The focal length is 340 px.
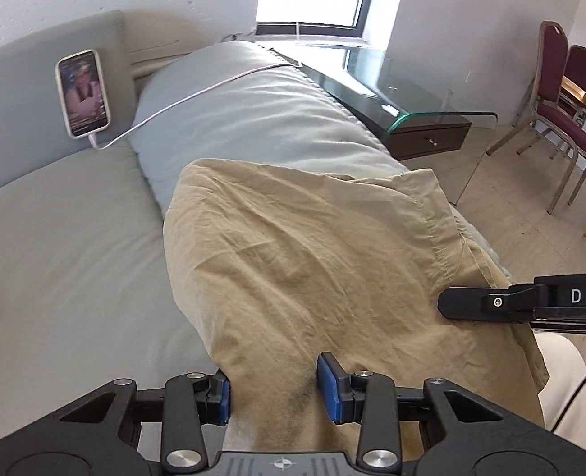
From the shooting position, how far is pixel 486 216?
1.195m

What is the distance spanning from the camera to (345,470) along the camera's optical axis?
2.03 inches

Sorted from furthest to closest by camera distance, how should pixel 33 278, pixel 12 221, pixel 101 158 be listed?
1. pixel 101 158
2. pixel 12 221
3. pixel 33 278

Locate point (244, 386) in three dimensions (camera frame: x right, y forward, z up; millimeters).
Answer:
(-19, 118, -57)

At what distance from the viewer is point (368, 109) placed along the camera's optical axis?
26.54 inches

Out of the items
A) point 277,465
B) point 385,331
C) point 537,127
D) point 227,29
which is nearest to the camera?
point 277,465

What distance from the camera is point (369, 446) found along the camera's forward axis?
0.194 ft

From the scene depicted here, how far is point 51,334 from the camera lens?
0.278m

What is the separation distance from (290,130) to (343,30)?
3.008 feet

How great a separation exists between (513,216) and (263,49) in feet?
4.054

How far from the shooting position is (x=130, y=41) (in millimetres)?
616

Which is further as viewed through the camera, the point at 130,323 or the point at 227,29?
the point at 227,29

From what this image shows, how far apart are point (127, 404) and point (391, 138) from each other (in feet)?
2.378

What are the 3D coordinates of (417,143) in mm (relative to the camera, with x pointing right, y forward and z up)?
(307, 767, 240)

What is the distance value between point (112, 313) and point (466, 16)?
1703mm

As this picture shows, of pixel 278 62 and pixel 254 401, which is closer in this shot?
pixel 254 401

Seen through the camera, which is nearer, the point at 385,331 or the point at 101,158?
the point at 385,331

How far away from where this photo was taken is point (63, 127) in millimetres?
494

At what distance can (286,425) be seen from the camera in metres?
0.117

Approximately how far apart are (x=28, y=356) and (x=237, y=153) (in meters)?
0.348

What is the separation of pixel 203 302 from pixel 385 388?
0.085 m

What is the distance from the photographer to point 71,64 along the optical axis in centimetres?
45.8

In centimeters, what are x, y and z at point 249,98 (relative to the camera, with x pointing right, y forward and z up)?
(-6.4, 47.8, 21.6)
